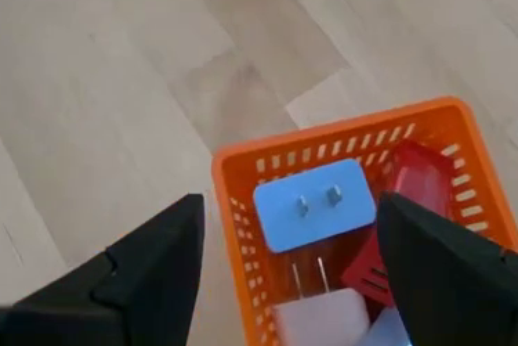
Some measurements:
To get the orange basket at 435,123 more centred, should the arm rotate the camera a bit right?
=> yes
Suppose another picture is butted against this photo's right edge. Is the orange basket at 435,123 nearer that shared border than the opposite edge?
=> yes
